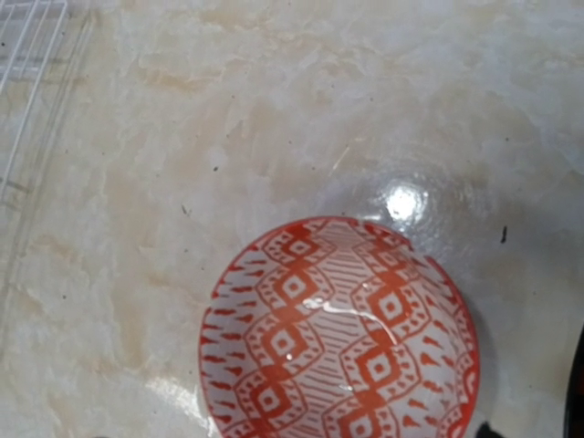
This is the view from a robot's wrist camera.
How much farther from the camera is the spot at pixel column 168, row 350 than the spot at pixel column 542, row 24 (mm)? -> approximately 58 mm
Guess how far the spot at pixel column 505, row 383 is from the lens. Answer in mm. -> approximately 199 mm
The spot at pixel column 431, row 308: more than 400 mm from the lens or not? Answer yes or no. -> no
